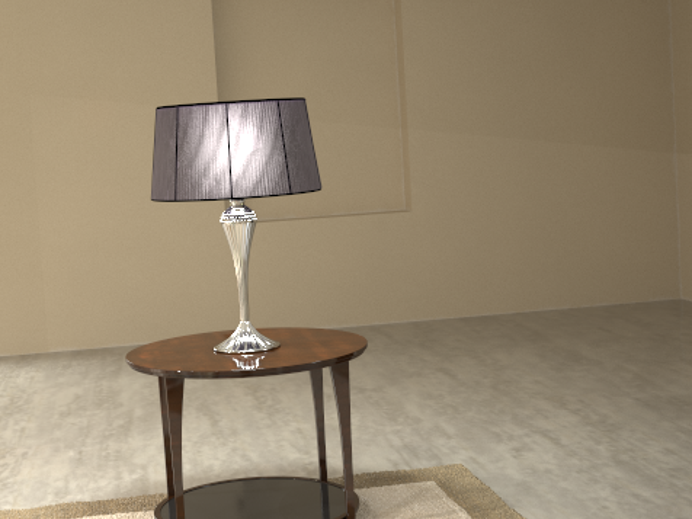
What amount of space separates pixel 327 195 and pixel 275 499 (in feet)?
11.9

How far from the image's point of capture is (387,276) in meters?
7.11

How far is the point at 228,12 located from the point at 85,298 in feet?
5.69

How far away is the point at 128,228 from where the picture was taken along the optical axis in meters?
6.80

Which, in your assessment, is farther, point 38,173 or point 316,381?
point 38,173

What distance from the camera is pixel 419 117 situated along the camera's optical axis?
7.07m

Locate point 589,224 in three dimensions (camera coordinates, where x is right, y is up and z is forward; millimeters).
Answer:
(1359, 198, 7325)

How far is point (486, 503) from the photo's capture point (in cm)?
370

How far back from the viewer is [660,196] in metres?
7.40

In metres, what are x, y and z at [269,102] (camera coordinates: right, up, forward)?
(-0.20, 0.41, 3.35)

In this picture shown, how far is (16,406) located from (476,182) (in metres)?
2.94

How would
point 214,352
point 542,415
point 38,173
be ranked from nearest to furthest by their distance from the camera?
point 214,352 < point 542,415 < point 38,173

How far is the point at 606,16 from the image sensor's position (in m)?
7.24

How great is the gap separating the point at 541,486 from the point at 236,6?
3855 mm

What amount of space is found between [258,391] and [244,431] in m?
0.70

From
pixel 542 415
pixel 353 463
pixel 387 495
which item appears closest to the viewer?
pixel 387 495

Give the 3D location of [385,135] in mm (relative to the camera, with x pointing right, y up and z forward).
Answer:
(220, 690, 7191)

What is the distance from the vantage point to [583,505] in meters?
3.70

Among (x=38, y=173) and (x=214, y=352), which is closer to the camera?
(x=214, y=352)

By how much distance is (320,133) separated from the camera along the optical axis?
711cm

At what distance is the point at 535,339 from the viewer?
6.40 metres

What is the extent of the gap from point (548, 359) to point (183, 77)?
2442mm
